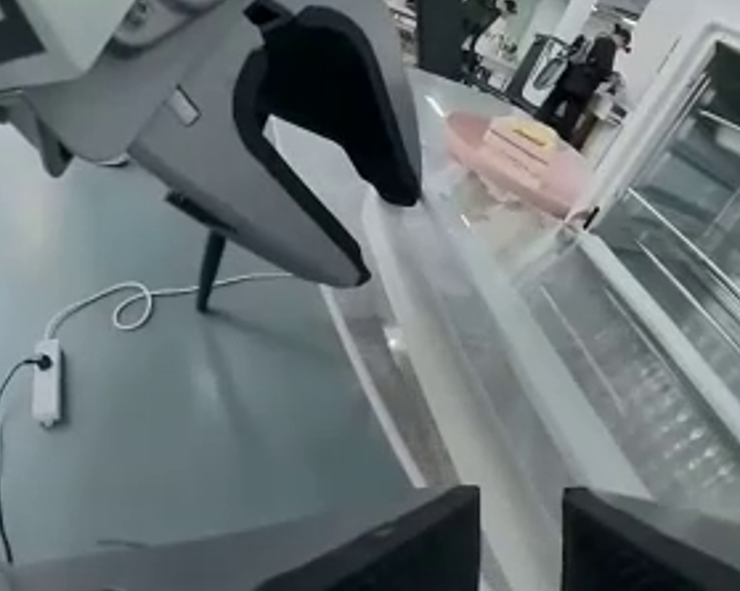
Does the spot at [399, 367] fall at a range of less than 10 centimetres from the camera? Nope.
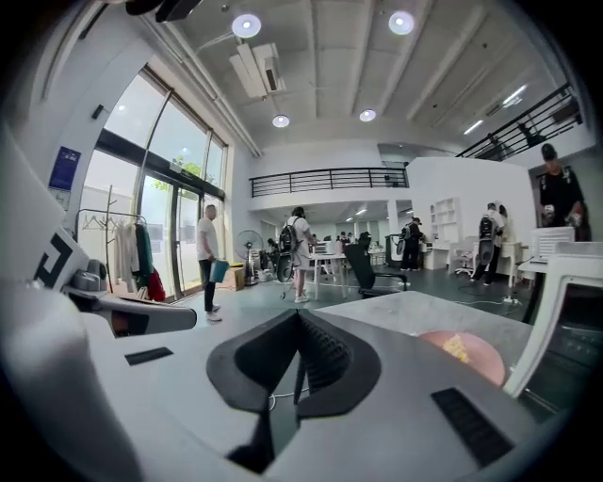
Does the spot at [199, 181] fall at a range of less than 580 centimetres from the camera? Yep.
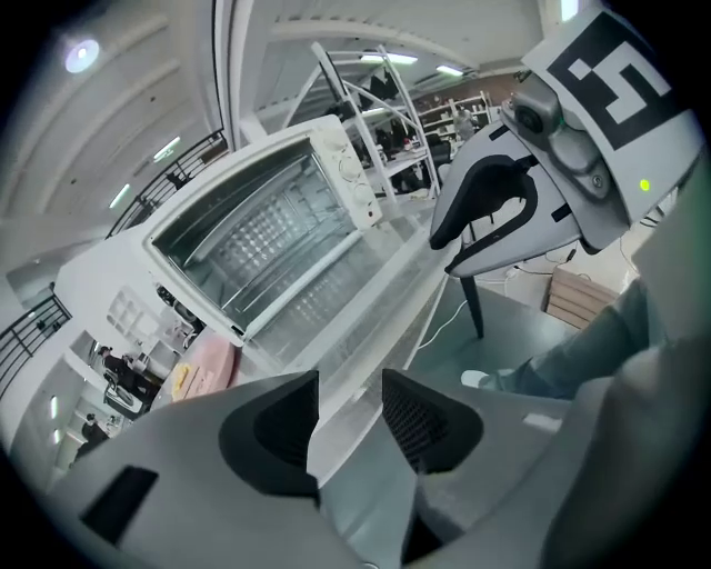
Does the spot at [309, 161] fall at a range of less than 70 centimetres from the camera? Yep.
